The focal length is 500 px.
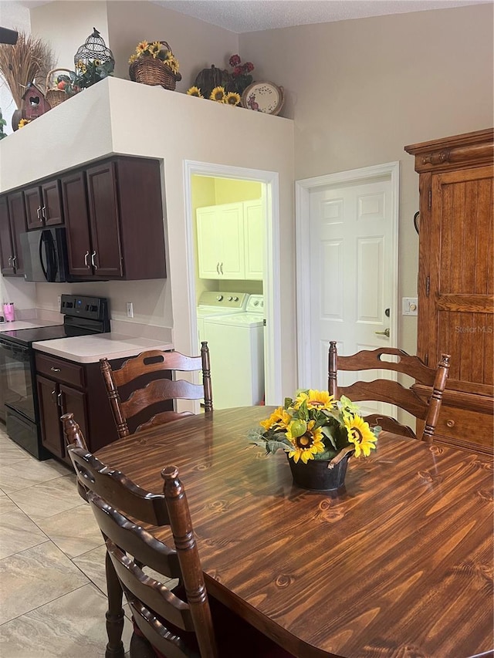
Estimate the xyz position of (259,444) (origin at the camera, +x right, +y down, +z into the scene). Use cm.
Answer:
(4, 32, 138)

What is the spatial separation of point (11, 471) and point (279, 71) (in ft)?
11.7

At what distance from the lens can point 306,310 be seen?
3.93m

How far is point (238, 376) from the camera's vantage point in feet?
14.5

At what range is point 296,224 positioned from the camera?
388cm

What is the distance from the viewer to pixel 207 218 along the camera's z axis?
16.7 ft

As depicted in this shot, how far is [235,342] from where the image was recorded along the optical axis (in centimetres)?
442

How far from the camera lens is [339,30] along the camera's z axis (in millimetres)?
3385

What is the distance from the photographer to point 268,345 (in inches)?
156

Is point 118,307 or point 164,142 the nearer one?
point 164,142

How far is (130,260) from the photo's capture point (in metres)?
3.19

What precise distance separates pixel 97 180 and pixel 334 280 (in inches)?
71.0

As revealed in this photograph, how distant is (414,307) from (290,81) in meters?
1.96

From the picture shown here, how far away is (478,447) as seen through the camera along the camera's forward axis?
2.33 meters

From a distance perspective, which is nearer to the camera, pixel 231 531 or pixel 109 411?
pixel 231 531

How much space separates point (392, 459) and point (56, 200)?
129 inches

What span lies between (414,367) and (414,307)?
1.23 m

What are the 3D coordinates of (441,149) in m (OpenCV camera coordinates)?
(0.90, -0.84, 2.32)

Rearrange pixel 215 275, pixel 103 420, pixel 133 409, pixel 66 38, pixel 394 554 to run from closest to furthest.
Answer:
pixel 394 554 → pixel 133 409 → pixel 103 420 → pixel 66 38 → pixel 215 275

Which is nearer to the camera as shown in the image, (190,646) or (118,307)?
(190,646)

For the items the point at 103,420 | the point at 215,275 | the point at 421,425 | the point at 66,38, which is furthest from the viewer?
the point at 215,275

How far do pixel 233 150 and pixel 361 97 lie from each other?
0.93 meters

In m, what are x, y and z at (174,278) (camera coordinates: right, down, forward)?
(-0.48, -0.33, 3.33)
